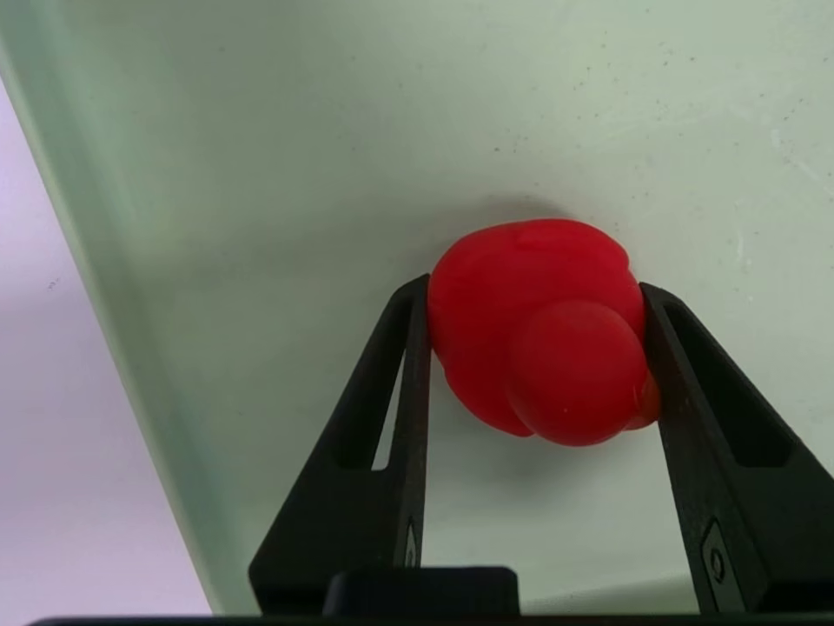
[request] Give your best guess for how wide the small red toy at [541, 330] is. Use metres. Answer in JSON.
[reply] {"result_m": 0.045}
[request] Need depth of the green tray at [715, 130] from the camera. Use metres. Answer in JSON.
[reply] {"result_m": 0.121}
